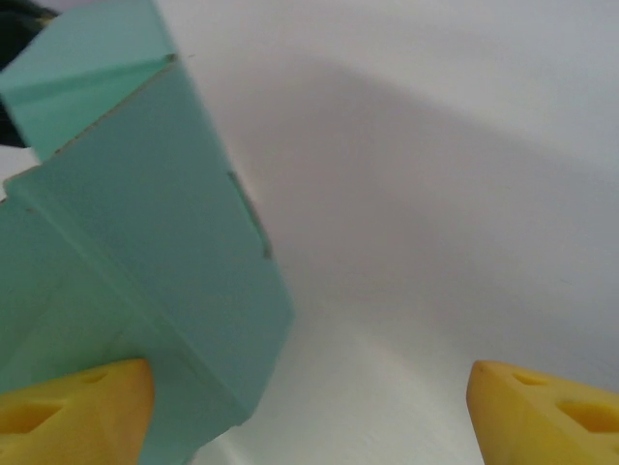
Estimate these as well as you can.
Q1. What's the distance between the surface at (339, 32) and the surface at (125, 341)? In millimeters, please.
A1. Approximately 371 mm

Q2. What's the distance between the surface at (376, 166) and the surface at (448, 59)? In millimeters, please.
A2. Approximately 114 mm

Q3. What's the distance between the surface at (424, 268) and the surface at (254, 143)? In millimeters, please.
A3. Approximately 191 mm

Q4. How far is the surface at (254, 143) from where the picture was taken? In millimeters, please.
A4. Approximately 337 mm

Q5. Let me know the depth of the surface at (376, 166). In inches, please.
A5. Approximately 11 in

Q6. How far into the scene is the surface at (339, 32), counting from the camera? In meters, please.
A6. Approximately 0.37 m

